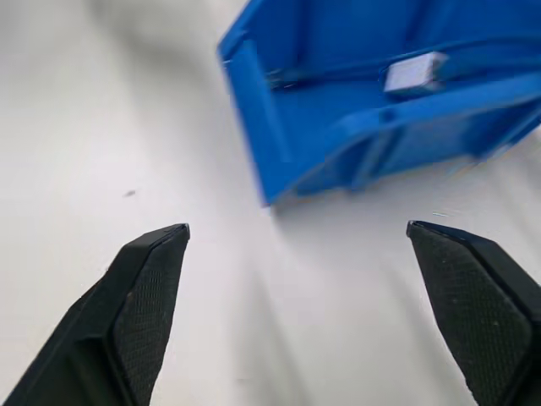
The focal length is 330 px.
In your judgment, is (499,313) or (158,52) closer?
(499,313)

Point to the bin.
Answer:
[263, 144]

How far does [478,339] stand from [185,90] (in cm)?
23.9

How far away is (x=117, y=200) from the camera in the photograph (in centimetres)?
21.5

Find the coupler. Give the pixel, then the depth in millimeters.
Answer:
[414, 71], 221 millimeters

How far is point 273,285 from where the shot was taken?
0.620 ft

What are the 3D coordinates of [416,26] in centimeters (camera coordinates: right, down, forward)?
(10.7, -12.5, 23.3)

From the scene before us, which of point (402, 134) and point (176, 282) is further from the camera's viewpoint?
point (402, 134)

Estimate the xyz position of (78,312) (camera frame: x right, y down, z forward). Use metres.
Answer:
(-0.035, 0.020, 0.061)

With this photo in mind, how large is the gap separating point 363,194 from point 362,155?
5.2 cm

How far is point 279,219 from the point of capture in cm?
20.5

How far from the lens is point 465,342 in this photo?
74 millimetres

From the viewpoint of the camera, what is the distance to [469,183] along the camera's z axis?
0.712 feet

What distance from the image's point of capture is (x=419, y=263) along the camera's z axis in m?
0.099

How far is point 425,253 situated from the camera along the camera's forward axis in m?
0.095

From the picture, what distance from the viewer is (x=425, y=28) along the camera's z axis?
0.761 ft

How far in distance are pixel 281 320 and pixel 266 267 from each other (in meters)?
0.031

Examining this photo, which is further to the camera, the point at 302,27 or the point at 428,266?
the point at 302,27

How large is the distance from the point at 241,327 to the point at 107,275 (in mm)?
124
